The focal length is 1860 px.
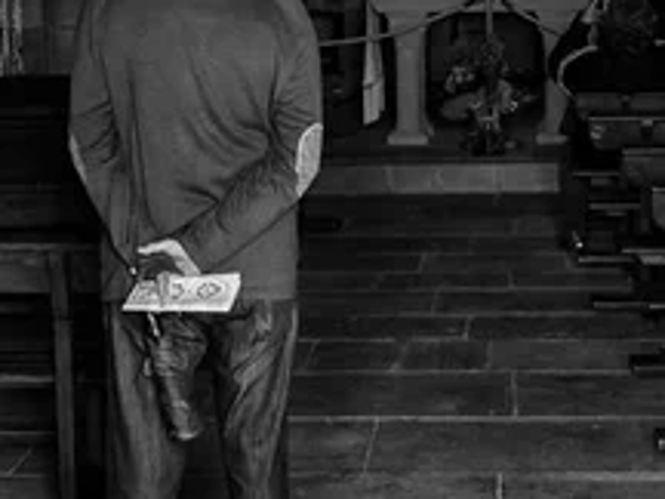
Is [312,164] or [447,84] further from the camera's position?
[447,84]

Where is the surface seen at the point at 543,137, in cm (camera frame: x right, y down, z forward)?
(133, -71, 1165)

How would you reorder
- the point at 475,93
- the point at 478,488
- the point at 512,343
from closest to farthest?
1. the point at 478,488
2. the point at 512,343
3. the point at 475,93

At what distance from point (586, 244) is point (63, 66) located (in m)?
4.37

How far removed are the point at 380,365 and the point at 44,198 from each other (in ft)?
5.49

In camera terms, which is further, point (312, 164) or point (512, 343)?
point (512, 343)

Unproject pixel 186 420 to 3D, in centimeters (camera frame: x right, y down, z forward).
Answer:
(-30, 35, 386)

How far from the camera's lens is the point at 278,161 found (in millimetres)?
3691

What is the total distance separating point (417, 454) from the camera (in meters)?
5.61

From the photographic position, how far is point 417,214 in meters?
10.1

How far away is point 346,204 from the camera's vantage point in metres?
10.5

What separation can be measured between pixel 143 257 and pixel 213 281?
0.51 feet

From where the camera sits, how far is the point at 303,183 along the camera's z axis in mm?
3700

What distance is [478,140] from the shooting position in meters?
11.4

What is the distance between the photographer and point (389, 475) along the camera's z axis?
540cm

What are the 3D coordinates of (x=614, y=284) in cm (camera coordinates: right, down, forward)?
(122, 16, 802)

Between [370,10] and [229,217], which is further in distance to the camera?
[370,10]

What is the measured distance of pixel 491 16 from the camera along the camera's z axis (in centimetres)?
1314

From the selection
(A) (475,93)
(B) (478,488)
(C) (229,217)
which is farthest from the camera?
(A) (475,93)

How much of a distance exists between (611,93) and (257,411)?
425 cm

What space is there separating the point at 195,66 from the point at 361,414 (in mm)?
2599

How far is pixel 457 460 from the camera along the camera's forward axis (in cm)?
553

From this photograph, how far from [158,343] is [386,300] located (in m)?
4.04
